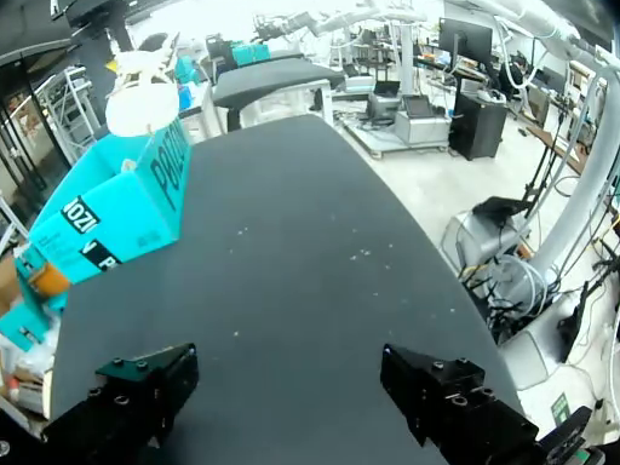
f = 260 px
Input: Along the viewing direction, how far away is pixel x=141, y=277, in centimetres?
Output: The depth is 35.0 cm.
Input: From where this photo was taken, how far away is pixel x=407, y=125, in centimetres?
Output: Pixel x=407, y=125 sits about 175.9 cm away.
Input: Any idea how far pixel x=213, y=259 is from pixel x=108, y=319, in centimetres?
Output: 21.0 cm
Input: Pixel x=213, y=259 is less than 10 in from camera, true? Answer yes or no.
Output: No
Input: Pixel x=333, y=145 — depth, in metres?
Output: Depth: 0.566 m.
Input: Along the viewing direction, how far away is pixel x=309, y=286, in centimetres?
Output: I'd say 31.6 cm.
